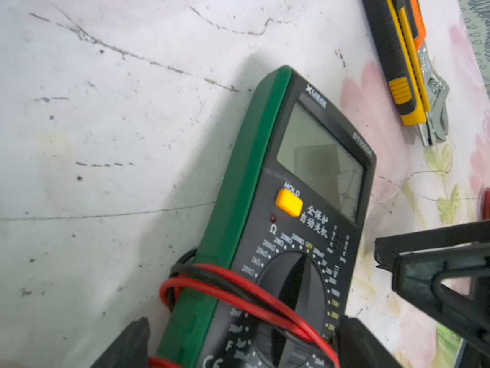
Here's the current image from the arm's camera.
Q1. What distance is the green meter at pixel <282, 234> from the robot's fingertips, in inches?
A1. My estimate: 1.7 inches.

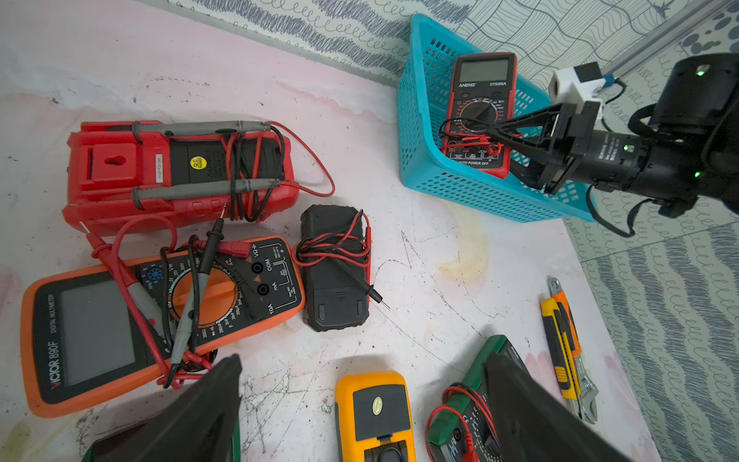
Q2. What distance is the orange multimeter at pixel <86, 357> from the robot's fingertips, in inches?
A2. My estimate: 7.4 inches.

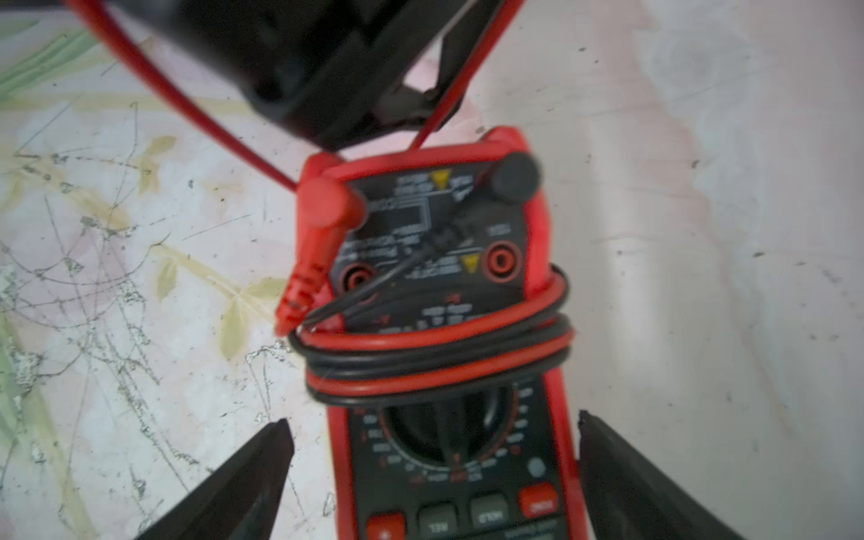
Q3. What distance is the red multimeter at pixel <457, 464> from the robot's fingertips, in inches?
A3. My estimate: 0.4 inches.

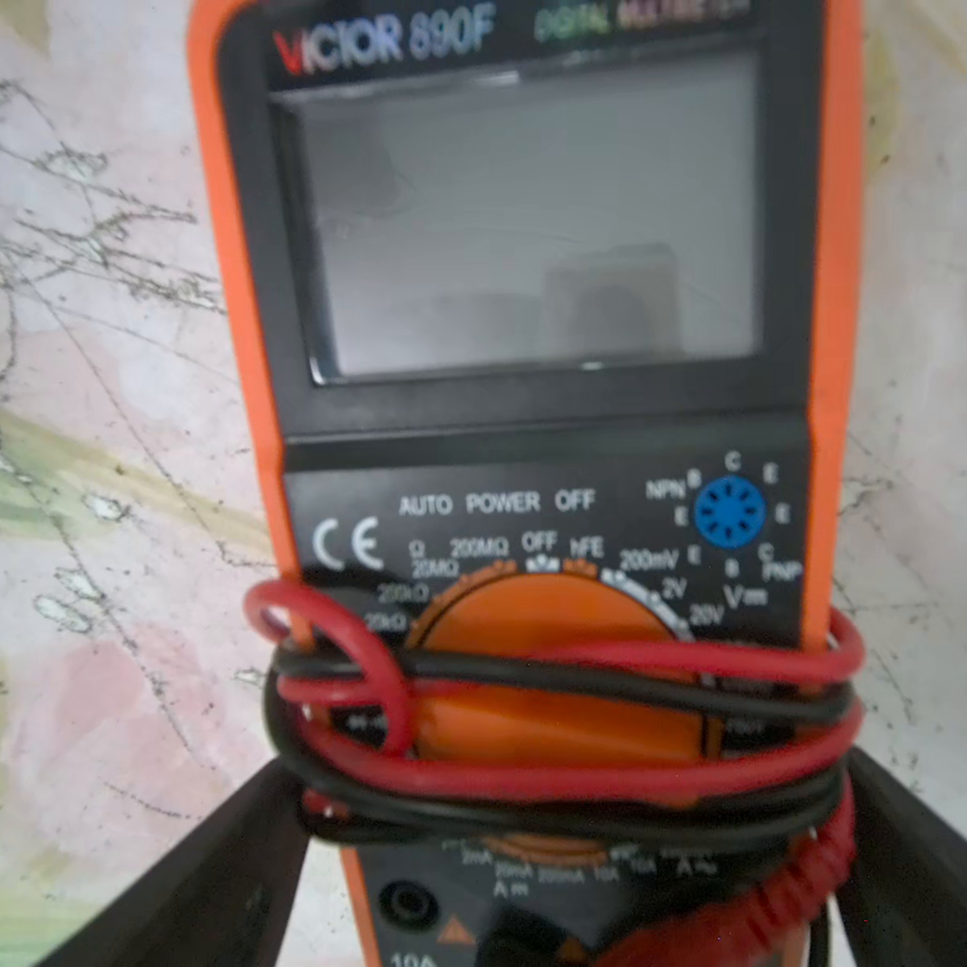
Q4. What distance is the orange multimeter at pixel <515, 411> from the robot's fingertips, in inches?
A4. My estimate: 2.5 inches.

